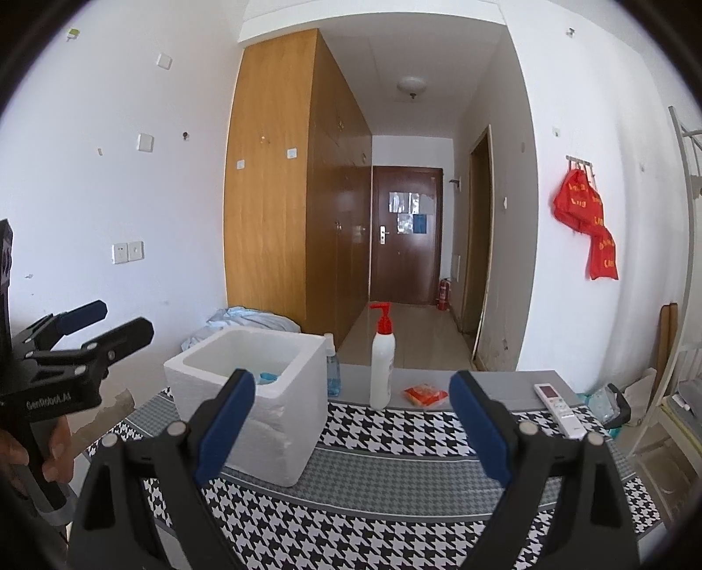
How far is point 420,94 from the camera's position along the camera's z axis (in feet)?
6.939

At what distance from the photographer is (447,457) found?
34.2 cm

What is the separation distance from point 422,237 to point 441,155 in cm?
128.8

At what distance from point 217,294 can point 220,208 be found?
1.838 ft

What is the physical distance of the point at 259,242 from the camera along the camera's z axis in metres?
1.554

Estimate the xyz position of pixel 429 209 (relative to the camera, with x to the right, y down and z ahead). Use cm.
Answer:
(111.9, -128.2, 361.9)

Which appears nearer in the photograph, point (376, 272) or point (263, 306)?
point (263, 306)

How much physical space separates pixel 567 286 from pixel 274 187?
1.763m

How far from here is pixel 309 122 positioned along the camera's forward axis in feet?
4.339

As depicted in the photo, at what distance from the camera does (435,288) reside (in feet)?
12.688

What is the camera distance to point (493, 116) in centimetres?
152.5

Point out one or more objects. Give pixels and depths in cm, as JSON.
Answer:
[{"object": "small orange packet", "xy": [424, 395], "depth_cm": 47.9}, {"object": "white pump bottle", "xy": [381, 364], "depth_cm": 44.9}, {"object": "table", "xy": [395, 465], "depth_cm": 33.5}, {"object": "white remote", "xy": [560, 410], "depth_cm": 37.2}]

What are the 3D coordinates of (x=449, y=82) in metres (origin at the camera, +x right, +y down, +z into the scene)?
(0.913, -2.031, 1.783)

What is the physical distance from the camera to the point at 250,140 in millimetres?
1398

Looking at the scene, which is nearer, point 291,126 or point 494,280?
point 291,126

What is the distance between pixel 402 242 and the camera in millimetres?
3812

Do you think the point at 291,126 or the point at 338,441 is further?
the point at 291,126

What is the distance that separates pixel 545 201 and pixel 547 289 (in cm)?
46.5
